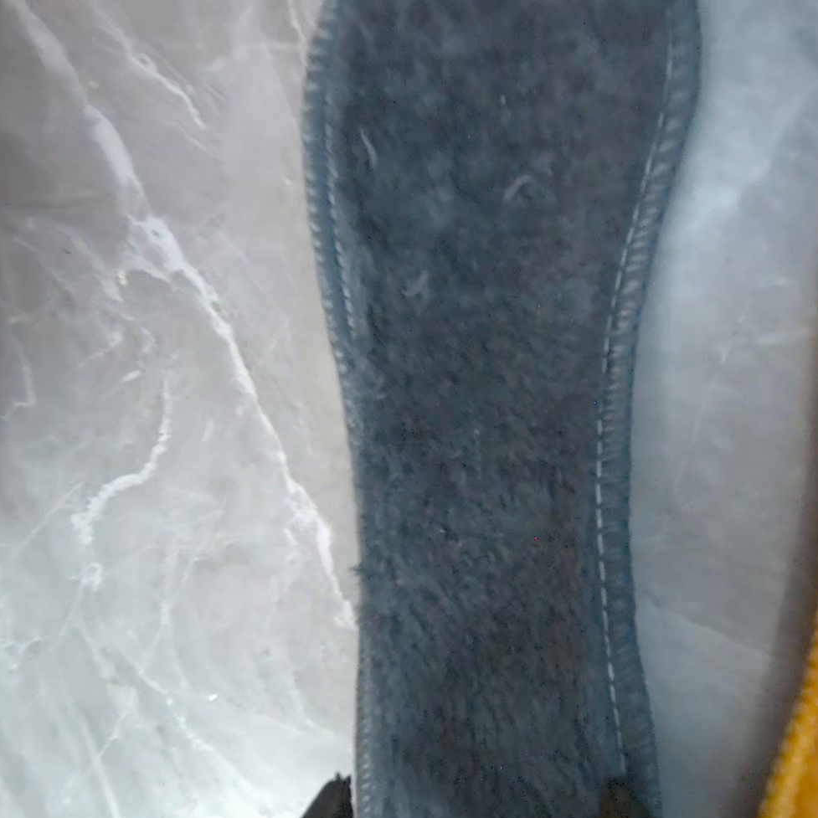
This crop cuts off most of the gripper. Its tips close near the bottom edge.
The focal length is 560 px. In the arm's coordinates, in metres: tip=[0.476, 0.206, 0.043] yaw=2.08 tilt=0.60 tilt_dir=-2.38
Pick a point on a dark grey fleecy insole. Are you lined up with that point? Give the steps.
Dark grey fleecy insole: pixel (496, 119)
Going straight down, the gripper lands at: (496, 769)
Gap right in the image ≈ 0.000 m
Gap up in the image ≈ 0.128 m
Image right, in the arm's axes = (cos(yaw), sin(yaw)) = (cos(2.08), sin(2.08)) = (-0.487, 0.873)
Image up, in the arm's axes = (-sin(yaw), cos(yaw)) = (-0.873, -0.487)
Move = gap right · image right + gap up · image up = 0.000 · (-0.487, 0.873) + 0.128 · (-0.873, -0.487) = (-0.112, -0.062) m
Target = tip + move = (0.476, 0.206) + (-0.112, -0.062) = (0.364, 0.144) m
Length of the move = √((-0.112)² + (-0.062)²) = 0.128 m
Lined up (within 0.02 m)? 0.128 ≥ 0.02, so no
